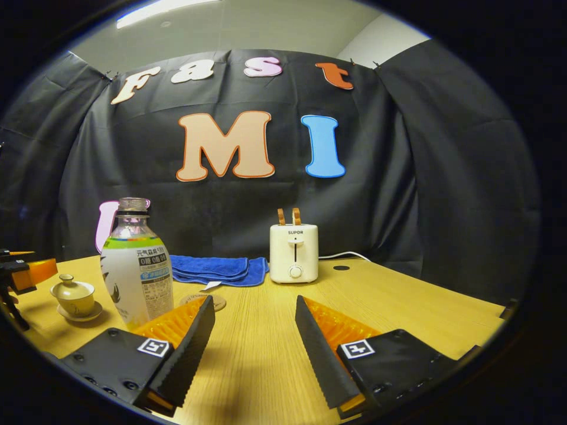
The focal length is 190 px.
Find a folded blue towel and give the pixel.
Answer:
(218, 270)

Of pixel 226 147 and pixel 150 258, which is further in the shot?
pixel 226 147

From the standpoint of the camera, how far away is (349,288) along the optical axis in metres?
0.42

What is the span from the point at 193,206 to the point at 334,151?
67.5 centimetres

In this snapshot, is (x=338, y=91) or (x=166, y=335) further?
(x=338, y=91)

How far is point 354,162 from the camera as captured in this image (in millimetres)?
827

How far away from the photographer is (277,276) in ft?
1.52

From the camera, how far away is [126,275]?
9.5cm

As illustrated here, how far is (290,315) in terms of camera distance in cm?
30.0

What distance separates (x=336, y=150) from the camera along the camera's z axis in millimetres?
809

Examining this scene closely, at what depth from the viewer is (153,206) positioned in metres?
0.66

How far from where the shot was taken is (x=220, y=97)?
70.8 cm

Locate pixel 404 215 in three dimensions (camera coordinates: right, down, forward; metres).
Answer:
(0.678, 0.015, 0.897)

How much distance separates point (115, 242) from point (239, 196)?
0.66 meters

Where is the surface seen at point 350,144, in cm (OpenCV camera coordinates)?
(33.5, -37.1, 83.2)

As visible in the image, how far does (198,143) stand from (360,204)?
2.535 feet

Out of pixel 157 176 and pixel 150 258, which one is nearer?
pixel 150 258

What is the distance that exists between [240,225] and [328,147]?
549 millimetres

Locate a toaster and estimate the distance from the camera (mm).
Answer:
(294,252), 462 mm
